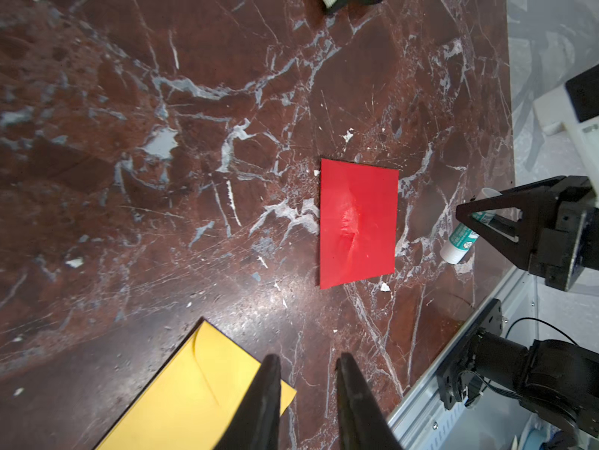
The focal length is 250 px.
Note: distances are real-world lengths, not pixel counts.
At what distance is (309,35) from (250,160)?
11.3 centimetres

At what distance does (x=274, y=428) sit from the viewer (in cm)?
8.3

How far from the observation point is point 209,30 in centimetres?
17.0

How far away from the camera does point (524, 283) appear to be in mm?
527

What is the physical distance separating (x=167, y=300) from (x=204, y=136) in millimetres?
105

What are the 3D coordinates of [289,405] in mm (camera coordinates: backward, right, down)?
(-225, -9, 149)

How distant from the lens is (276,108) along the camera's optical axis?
0.199m

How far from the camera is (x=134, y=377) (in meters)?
0.162

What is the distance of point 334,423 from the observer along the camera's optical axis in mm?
256

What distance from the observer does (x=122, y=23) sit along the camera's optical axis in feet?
0.479

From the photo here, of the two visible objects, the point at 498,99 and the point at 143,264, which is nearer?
the point at 143,264

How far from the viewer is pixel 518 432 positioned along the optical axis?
1.897 ft

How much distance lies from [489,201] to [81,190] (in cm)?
32.0

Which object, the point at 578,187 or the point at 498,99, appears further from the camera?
the point at 498,99

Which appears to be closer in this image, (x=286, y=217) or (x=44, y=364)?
(x=44, y=364)

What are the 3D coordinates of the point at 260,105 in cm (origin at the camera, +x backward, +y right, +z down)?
(-19.2, -2.9, -8.4)

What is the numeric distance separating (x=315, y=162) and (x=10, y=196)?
0.185 meters
